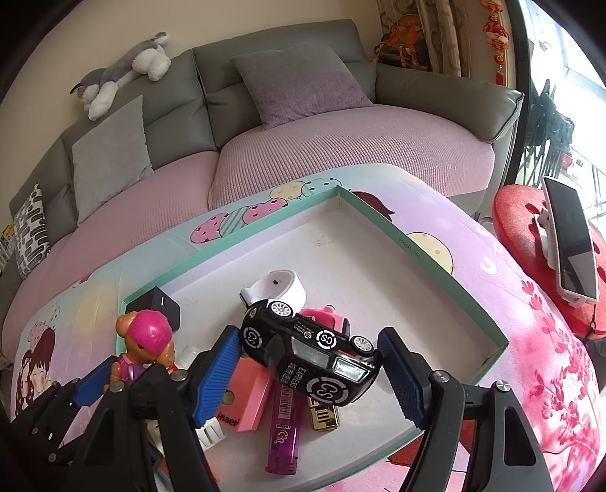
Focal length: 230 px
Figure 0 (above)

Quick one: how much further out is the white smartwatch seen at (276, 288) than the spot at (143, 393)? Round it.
4 in
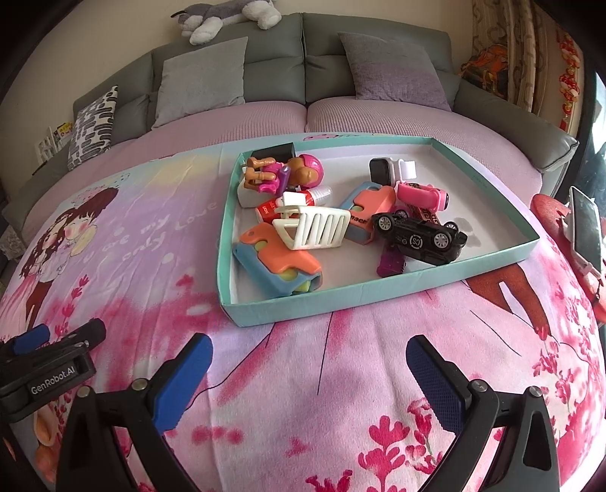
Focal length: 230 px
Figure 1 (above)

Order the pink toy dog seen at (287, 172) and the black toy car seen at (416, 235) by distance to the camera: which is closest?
the black toy car
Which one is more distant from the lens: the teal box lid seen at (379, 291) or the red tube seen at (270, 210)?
the red tube
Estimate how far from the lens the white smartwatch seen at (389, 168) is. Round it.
8 in
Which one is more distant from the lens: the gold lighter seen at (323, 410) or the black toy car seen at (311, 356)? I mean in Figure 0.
the gold lighter
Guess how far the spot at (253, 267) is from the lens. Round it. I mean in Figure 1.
6 in
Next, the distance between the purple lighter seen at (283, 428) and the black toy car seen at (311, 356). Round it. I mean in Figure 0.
3 in
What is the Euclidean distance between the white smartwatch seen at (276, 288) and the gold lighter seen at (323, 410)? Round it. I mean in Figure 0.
4 in
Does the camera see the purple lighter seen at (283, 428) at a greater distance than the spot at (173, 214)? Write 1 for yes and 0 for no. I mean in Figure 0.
0
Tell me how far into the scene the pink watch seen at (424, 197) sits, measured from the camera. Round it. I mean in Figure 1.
7 in
